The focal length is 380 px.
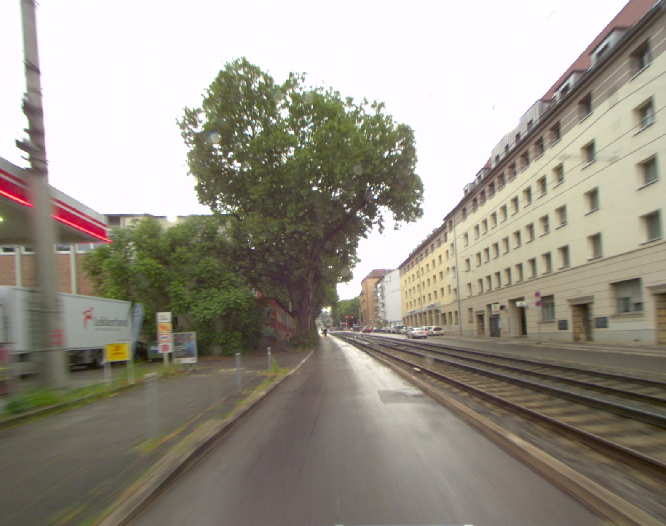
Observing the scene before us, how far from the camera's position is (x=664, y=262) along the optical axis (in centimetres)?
1956

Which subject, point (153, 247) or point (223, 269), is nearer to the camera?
point (153, 247)

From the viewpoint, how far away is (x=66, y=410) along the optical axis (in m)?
7.37

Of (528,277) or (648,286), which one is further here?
(528,277)

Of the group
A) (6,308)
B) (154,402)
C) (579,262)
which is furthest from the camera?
(579,262)

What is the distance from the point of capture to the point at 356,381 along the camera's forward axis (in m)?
12.4

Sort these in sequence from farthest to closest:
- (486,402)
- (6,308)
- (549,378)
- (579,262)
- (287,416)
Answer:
1. (579,262)
2. (6,308)
3. (549,378)
4. (486,402)
5. (287,416)

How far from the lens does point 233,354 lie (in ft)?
74.5

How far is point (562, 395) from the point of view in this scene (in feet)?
30.0

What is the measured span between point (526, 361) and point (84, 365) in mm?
20553

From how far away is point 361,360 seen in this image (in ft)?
68.3

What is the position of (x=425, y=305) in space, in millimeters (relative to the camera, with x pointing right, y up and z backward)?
(18337, -8631, -74934)

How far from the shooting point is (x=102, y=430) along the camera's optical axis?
616 cm

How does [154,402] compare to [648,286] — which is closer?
[154,402]

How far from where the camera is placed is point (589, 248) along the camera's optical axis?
2526 cm

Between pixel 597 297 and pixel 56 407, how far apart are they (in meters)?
28.0

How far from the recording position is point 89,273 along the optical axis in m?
24.4

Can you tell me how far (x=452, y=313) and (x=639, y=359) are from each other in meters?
43.1

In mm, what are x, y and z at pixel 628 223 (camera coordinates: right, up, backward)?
(16784, 2126, -22195)

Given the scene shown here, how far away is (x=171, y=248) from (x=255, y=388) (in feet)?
57.6

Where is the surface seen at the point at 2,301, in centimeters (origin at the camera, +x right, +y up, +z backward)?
(-1208, -146, -1427)

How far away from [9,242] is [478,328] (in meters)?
41.1

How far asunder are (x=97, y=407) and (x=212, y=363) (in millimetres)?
11306
